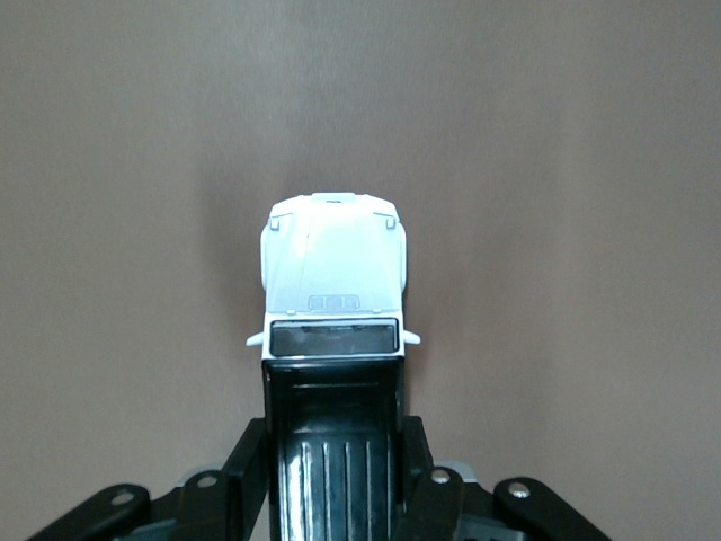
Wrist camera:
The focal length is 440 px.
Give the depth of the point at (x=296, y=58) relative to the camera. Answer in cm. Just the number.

16.7

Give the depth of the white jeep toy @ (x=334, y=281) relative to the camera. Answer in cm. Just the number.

14.5

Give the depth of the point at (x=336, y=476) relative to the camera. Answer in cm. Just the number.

13.3

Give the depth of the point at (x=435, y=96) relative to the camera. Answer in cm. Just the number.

17.1

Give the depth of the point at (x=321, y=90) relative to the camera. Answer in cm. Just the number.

16.9

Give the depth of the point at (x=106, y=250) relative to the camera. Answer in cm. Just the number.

17.1

